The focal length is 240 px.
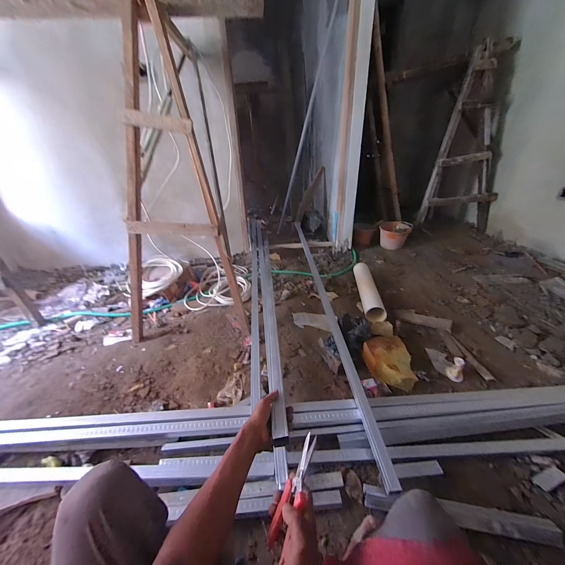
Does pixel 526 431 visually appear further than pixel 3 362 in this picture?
No

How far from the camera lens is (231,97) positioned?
158.6 centimetres

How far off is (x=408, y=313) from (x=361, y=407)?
803 millimetres

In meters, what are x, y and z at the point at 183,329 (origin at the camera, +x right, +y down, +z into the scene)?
(-0.600, 0.286, 1.460)

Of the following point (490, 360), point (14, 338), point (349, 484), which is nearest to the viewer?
point (349, 484)

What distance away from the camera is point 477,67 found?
188.9 cm

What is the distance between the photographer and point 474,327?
51.87 inches

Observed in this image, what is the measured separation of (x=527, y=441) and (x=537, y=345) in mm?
550

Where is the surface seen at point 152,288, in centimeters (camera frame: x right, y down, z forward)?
(-89.6, 3.8, 166.1)

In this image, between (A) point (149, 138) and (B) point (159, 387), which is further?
(A) point (149, 138)

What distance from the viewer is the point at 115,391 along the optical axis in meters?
1.072

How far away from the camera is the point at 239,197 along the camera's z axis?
78.16 inches

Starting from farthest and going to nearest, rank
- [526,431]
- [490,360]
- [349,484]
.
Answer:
[490,360], [526,431], [349,484]

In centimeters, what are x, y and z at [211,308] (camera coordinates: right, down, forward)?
(-49.2, 18.1, 166.5)

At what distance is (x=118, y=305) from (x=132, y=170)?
3.263 ft

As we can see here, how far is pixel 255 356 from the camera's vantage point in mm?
1051

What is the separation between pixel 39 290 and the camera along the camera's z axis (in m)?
1.758

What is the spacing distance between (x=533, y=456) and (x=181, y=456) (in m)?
1.117

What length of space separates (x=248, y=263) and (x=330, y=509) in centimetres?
175.8

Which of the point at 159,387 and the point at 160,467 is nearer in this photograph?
the point at 160,467

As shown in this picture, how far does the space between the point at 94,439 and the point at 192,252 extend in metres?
1.505

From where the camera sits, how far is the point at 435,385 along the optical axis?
104.9cm

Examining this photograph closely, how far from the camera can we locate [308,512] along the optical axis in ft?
1.209
